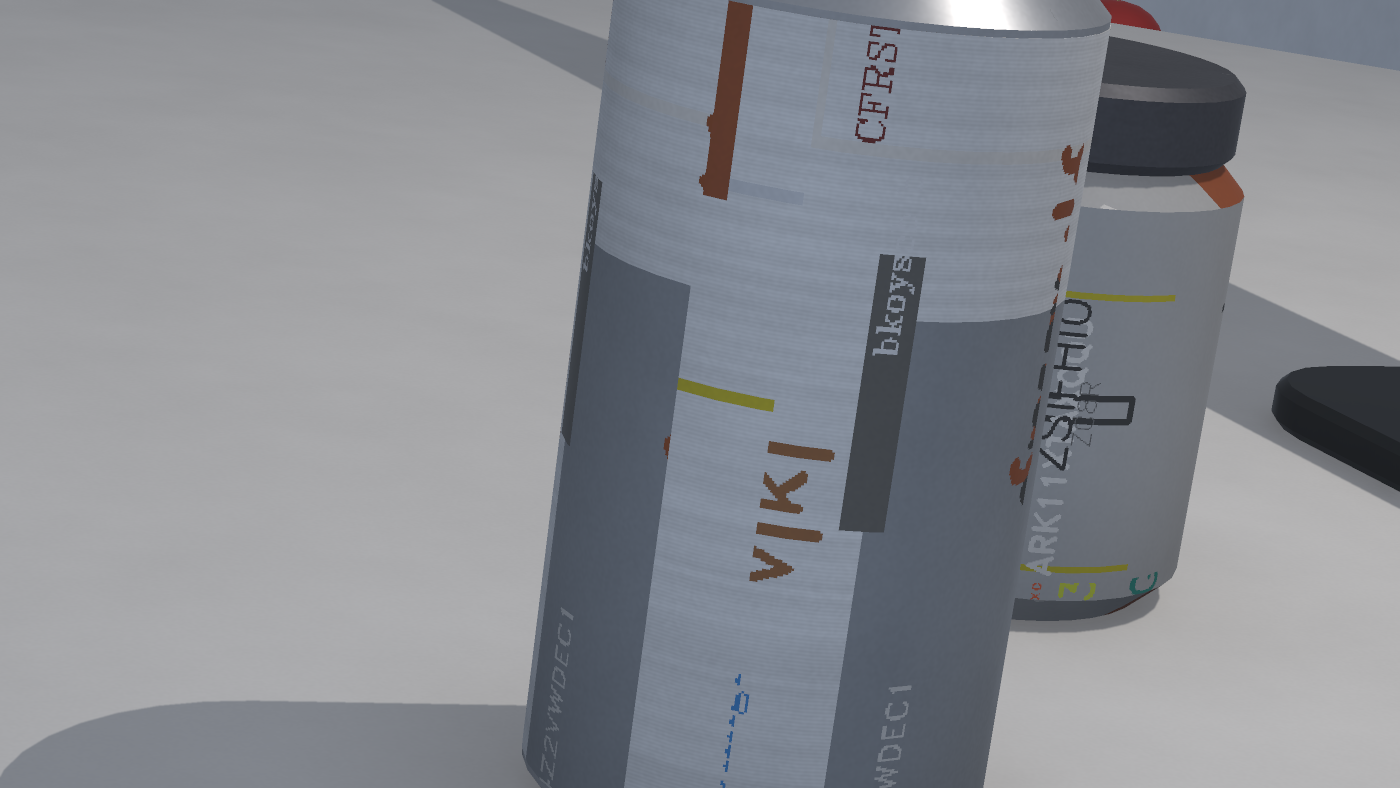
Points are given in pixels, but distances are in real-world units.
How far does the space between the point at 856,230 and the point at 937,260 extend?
11mm

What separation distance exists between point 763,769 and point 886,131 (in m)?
0.086

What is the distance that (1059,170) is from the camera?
1.267 ft

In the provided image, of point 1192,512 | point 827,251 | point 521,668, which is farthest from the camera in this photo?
point 1192,512

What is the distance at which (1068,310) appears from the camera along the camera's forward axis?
50.0 cm

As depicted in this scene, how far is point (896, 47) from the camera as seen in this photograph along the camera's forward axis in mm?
368

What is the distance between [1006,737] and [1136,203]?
94 mm

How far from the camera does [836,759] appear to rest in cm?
39.4

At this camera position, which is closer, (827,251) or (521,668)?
(827,251)

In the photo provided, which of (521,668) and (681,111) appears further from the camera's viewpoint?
(521,668)

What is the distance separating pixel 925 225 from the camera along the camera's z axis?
0.375 meters

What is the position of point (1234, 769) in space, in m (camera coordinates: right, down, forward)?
(0.083, 0.058, 0.466)

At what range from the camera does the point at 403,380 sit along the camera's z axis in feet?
2.021

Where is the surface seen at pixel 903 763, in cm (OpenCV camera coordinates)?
(2.7, 4.9, 39.9)

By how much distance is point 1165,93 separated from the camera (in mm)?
497

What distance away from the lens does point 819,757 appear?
39.4cm

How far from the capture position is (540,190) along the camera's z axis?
813mm

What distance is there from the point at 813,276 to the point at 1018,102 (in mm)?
34

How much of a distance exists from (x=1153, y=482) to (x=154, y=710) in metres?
0.181

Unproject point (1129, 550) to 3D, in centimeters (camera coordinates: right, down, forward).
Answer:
(7.4, 2.7, 51.9)

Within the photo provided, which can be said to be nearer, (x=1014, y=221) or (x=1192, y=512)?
(x=1014, y=221)

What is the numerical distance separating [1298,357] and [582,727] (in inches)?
14.85

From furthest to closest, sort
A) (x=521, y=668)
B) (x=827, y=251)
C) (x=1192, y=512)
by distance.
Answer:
(x=1192, y=512)
(x=521, y=668)
(x=827, y=251)
